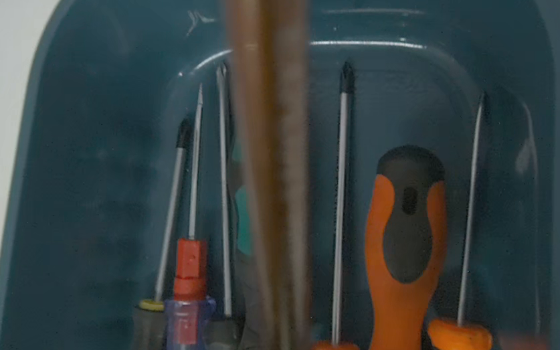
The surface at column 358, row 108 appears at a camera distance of eighteen centimetres.
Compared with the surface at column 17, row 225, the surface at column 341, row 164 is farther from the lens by three centimetres.
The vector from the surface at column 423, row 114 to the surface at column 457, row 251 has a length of five centimetres.
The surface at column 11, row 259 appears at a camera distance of fifteen centimetres.
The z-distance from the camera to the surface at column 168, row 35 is eighteen centimetres.
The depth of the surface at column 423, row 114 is seventeen centimetres.
